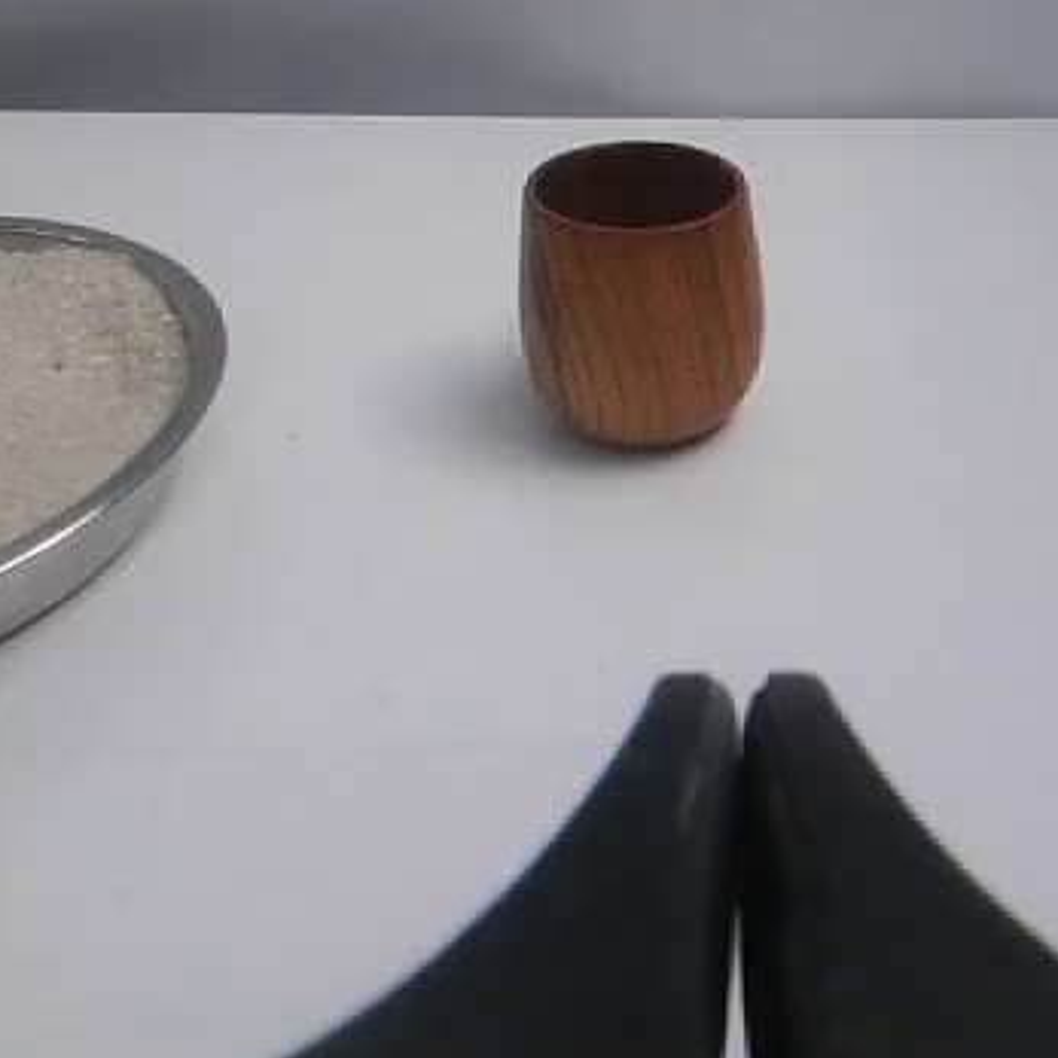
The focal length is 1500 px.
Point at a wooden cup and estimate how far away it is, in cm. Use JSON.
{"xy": [641, 257], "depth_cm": 41.7}
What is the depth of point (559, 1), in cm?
70.3
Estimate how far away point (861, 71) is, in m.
0.708
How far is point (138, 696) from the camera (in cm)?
37.7
